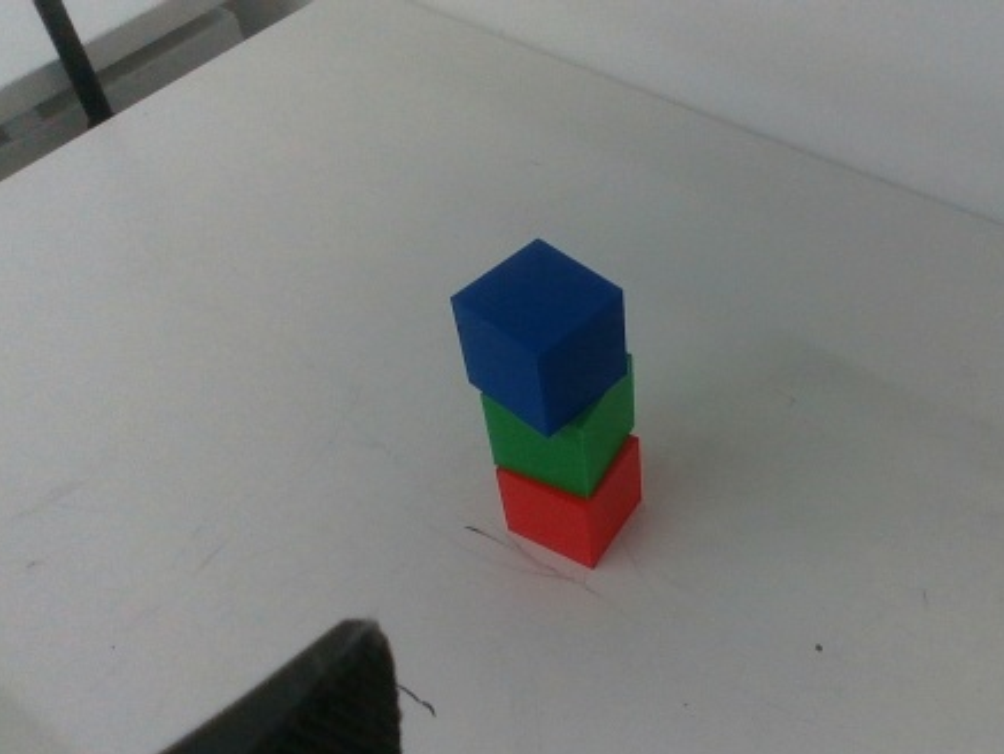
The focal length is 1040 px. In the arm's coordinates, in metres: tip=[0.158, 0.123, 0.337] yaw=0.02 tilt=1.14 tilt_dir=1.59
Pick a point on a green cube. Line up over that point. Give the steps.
Green cube: pixel (564, 458)
Where the gripper would land: below the image
Error right in the image: about -0.052 m
Error up in the image: about 0.248 m
Image right, in the arm's axes = (cos(yaw), sin(yaw)) = (cos(0.02), sin(0.02)) = (1.000, 0.020)
Image up, in the arm's axes = (-sin(yaw), cos(yaw)) = (-0.020, 1.000)
Move = error right * image right + error up * image up = -0.052 * (1.000, 0.020) + 0.248 * (-0.020, 1.000) = (-0.057, 0.247) m
Goal = tip + move = (0.158, 0.123) + (-0.057, 0.247) = (0.101, 0.370) m
Distance to move = sqrt((-0.057)^2 + 0.247^2) = 0.253 m
Already lined up (within 0.02 m)? 0.253 >= 0.02, so no
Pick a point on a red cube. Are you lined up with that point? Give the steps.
Red cube: pixel (564, 520)
Where the gripper would land: below the image
Error right in the image: about -0.056 m
Error up in the image: about 0.250 m
Image right, in the arm's axes = (cos(yaw), sin(yaw)) = (cos(0.02), sin(0.02)) = (1.000, 0.020)
Image up, in the arm's axes = (-sin(yaw), cos(yaw)) = (-0.020, 1.000)
Move = error right * image right + error up * image up = -0.056 * (1.000, 0.020) + 0.250 * (-0.020, 1.000) = (-0.061, 0.249) m
Goal = tip + move = (0.158, 0.123) + (-0.061, 0.249) = (0.097, 0.372) m
Distance to move = sqrt((-0.061)^2 + 0.249^2) = 0.256 m
Lined up (within 0.02 m)? 0.256 >= 0.02, so no
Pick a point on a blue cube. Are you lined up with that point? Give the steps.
Blue cube: pixel (538, 311)
Where the gripper would land: below the image
Error right in the image: about -0.057 m
Error up in the image: about 0.256 m
Image right, in the arm's axes = (cos(yaw), sin(yaw)) = (cos(0.02), sin(0.02)) = (1.000, 0.020)
Image up, in the arm's axes = (-sin(yaw), cos(yaw)) = (-0.020, 1.000)
Move = error right * image right + error up * image up = -0.057 * (1.000, 0.020) + 0.256 * (-0.020, 1.000) = (-0.062, 0.255) m
Goal = tip + move = (0.158, 0.123) + (-0.062, 0.255) = (0.096, 0.378) m
Distance to move = sqrt((-0.062)^2 + 0.255^2) = 0.262 m
Lined up (within 0.02 m)? 0.262 >= 0.02, so no
